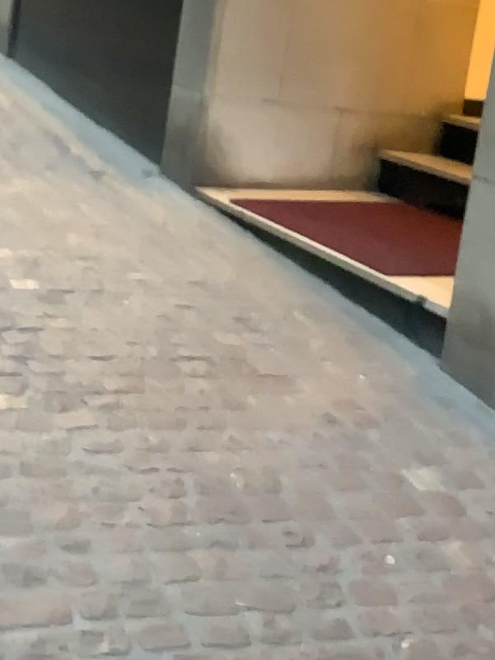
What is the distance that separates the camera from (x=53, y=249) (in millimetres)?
4245

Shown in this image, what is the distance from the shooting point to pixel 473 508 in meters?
2.94

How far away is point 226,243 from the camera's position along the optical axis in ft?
15.3

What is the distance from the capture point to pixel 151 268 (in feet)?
13.9

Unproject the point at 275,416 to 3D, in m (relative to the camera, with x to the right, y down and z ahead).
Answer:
(0.07, 0.21, 3.26)

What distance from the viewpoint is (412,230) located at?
4.84 metres

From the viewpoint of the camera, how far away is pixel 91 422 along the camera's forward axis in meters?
3.06

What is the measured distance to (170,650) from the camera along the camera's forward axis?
224 cm

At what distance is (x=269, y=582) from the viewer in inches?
98.4

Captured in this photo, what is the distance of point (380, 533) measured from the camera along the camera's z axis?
9.06ft
